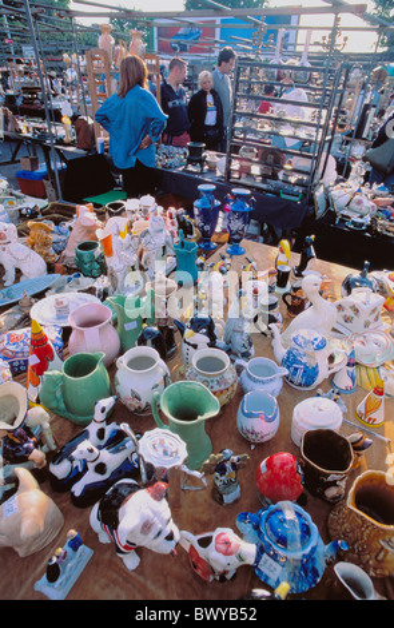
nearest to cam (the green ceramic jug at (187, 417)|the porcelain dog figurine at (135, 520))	porcelain dog figurine
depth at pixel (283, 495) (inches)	32.1
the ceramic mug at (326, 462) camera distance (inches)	35.3
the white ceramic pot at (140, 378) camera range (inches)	37.6
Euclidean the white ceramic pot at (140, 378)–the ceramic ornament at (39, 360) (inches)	9.6
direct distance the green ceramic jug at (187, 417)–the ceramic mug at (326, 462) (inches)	11.9
